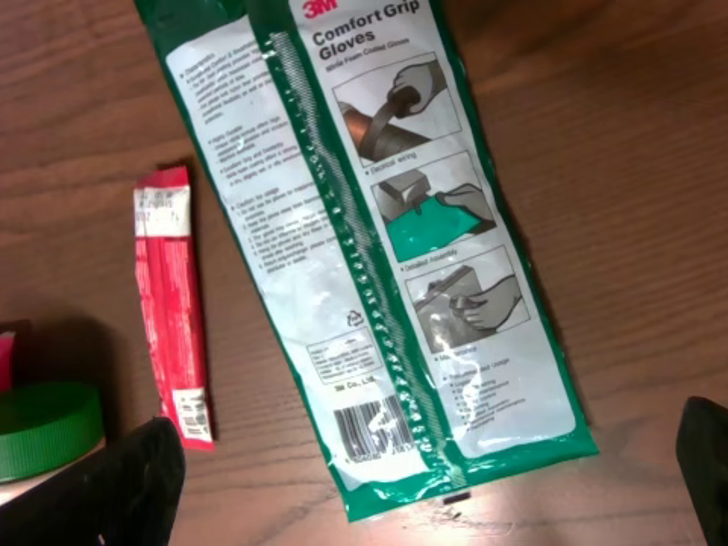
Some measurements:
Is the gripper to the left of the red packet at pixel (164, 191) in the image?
Nope

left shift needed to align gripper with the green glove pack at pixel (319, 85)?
Yep

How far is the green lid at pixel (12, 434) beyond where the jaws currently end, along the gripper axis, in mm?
98 millimetres from the fingertips.

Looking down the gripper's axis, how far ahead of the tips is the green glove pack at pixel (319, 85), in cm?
Around 16.7 centimetres to go.

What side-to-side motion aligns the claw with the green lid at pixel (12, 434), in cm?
Maybe 18.5 centimetres to the left.

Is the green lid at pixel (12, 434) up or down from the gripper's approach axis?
You'd move down.

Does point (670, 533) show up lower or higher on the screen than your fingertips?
In the photo, point (670, 533) appears lower than the fingertips.

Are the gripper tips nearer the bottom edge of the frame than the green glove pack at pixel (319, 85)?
Yep.

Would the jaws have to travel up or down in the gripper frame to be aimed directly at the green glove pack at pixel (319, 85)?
It's up in the gripper's frame.

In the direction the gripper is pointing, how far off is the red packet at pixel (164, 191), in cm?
Still 16.7 centimetres.

